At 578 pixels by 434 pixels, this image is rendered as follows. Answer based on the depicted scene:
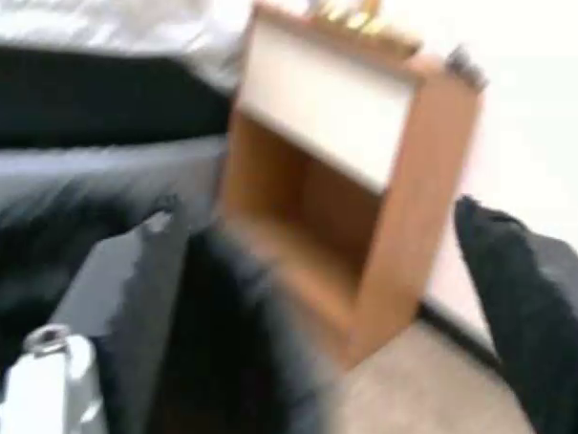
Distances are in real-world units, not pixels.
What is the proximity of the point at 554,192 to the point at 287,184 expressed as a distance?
601 mm

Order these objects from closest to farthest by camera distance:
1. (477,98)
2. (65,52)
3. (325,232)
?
(65,52)
(477,98)
(325,232)

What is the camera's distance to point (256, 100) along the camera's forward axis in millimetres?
964

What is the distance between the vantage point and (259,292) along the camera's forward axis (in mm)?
249

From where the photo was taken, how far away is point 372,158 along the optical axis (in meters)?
0.81

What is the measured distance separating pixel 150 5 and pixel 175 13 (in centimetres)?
5.0

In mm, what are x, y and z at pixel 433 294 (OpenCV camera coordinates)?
(337, 137, 1086)

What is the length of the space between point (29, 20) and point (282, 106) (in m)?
0.44

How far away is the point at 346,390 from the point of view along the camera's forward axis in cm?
82.9

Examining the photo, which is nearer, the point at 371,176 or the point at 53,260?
the point at 53,260

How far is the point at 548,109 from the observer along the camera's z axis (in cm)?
93.2

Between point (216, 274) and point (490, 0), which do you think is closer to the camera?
point (216, 274)

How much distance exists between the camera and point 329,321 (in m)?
0.89

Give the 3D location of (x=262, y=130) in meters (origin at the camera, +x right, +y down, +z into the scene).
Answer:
(-0.061, -0.147, 1.068)

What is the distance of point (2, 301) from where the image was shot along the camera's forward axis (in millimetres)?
265

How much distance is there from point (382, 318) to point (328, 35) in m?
0.42

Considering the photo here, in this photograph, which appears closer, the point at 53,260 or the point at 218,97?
the point at 53,260

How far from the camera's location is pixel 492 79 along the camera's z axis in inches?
39.22

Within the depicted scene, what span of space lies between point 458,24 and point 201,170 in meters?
0.61

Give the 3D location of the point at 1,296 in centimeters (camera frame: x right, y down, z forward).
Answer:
(-16.6, 3.5, 26.6)

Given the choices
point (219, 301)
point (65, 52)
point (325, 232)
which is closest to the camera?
point (219, 301)

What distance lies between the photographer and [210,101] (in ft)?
3.35

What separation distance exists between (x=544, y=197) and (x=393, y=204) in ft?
1.17
